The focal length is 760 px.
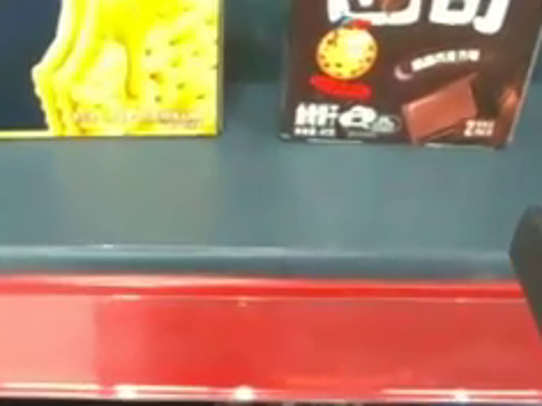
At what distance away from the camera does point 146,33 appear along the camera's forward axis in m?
0.292

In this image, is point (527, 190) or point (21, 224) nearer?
point (21, 224)

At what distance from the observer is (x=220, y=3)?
0.950 feet

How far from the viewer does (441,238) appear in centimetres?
27.0

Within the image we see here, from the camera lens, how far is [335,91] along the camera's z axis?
0.309 meters

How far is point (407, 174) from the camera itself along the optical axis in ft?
1.010

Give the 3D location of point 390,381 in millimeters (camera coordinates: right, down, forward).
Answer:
(39, 60, 256)

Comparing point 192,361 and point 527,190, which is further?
point 527,190

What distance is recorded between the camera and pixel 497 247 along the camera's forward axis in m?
0.268

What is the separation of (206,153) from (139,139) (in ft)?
0.098

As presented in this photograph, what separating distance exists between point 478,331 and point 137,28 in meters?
0.163

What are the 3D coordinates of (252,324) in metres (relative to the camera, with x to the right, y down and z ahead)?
(-0.006, 0.040, 0.249)

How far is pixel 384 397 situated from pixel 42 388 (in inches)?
4.53

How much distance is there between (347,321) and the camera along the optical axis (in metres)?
0.252

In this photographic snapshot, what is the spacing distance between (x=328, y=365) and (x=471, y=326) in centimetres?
4.8

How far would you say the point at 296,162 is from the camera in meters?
0.310

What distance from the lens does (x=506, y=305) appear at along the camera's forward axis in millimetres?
256

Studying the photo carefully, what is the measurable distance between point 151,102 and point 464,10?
122mm

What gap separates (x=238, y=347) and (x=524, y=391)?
0.315ft

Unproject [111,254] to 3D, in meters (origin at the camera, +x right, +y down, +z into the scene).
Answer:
(-0.054, 0.018, 0.252)
